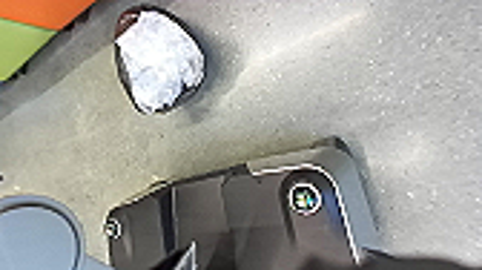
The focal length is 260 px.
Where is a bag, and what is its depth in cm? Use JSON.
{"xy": [162, 64], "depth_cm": 72.7}
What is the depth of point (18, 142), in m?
1.547
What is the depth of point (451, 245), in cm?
56.8
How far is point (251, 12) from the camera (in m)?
0.768
